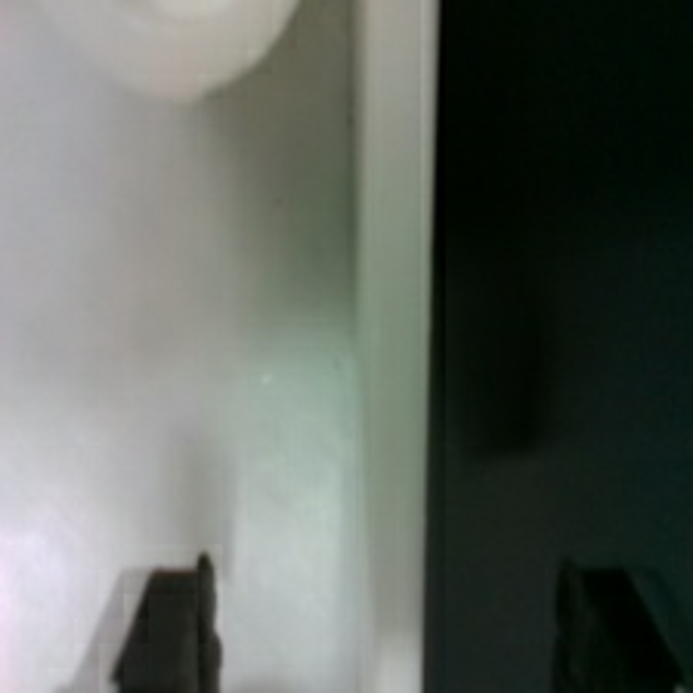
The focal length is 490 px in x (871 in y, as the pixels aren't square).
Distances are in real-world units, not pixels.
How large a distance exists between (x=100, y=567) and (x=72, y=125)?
0.05 m

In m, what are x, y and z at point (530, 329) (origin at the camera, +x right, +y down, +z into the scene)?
(0.030, -0.001, 0.082)

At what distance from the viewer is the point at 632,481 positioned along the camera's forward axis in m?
0.10

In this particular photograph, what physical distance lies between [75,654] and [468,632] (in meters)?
0.08

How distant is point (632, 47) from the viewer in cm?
8.3

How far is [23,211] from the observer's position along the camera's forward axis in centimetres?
7.5

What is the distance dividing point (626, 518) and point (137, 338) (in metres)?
0.10

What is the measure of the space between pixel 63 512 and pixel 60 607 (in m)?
0.01

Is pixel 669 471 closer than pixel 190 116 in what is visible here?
No

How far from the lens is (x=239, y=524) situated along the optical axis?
0.09m

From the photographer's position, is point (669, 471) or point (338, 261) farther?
point (669, 471)

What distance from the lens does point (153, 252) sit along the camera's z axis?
0.08 meters

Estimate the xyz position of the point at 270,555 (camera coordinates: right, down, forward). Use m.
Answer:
(-0.016, 0.024, 0.096)

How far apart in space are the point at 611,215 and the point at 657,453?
0.04 m

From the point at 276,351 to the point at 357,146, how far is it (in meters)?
0.02

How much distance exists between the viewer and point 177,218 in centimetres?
7.7

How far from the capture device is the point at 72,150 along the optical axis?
73 millimetres

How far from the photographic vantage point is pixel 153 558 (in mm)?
93

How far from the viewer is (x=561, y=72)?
82 mm

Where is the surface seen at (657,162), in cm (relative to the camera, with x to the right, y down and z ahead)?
(5.5, -1.8, 8.8)
